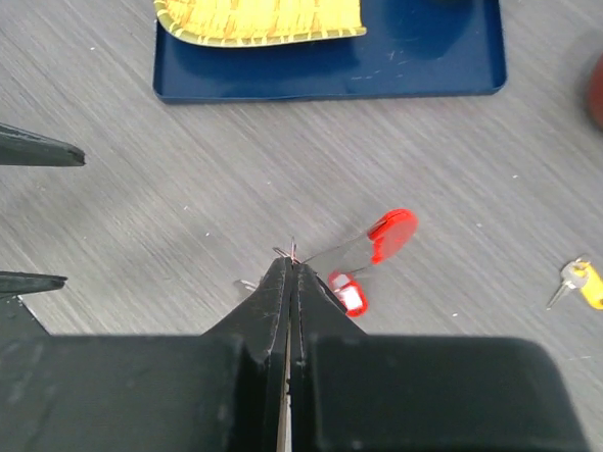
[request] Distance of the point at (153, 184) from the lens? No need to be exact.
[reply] Approximately 394mm.
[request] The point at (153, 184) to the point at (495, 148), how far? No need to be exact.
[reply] Approximately 344mm.
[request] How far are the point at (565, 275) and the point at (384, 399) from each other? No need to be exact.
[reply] Approximately 429mm.
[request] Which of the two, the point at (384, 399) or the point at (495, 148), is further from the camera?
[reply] The point at (495, 148).
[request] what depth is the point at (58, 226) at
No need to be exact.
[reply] Approximately 386mm.
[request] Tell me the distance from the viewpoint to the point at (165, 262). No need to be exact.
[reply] Approximately 382mm.
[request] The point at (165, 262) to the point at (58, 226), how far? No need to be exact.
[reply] Approximately 112mm.
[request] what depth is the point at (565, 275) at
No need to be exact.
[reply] Approximately 381mm.
